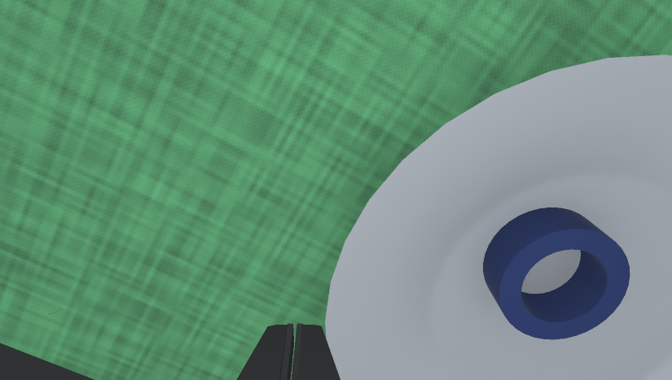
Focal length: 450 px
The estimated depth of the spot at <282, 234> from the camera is 185 mm.
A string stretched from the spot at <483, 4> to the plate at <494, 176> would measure 61 mm.
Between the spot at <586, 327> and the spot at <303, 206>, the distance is 120 mm.
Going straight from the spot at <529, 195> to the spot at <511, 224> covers 13 mm.
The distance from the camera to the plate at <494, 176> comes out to 167 mm.
